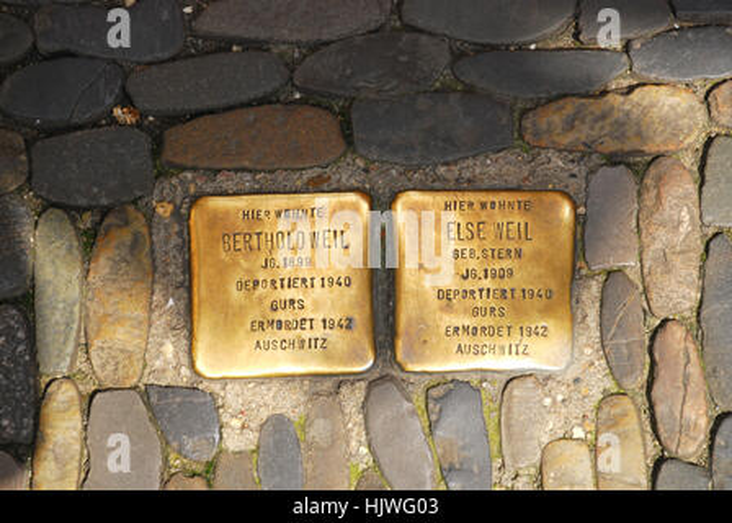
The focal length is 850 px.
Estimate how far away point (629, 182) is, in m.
0.46
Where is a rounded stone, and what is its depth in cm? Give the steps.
Location: (120, 298)
Opposite edges: (115, 386), (124, 206)
Size in pixels = √((124 - 115)² + (386 - 206)²) = 180 px
Physical size ≈ 9.7 cm
Depth = focal length · physical size / size in pixels = 850 · 9.7 / 180 = 45.8 cm
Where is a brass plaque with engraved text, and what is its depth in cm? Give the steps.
Location: (484, 280)
Opposite edges: (443, 371), (523, 192)
Size in pixels = √((523 - 443)² + (371 - 192)²) = 196 px
Physical size ≈ 10.5 cm
Depth = focal length · physical size / size in pixels = 850 · 10.5 / 196 = 45.5 cm
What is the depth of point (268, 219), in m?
0.45
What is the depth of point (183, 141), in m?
0.45
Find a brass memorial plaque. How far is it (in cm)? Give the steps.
Location: (281, 285)
Opposite edges: (273, 375), (288, 195)
Size in pixels = √((288 - 273)² + (375 - 195)²) = 181 px
Physical size ≈ 9.6 cm
Depth = focal length · physical size / size in pixels = 850 · 9.6 / 181 = 45.1 cm
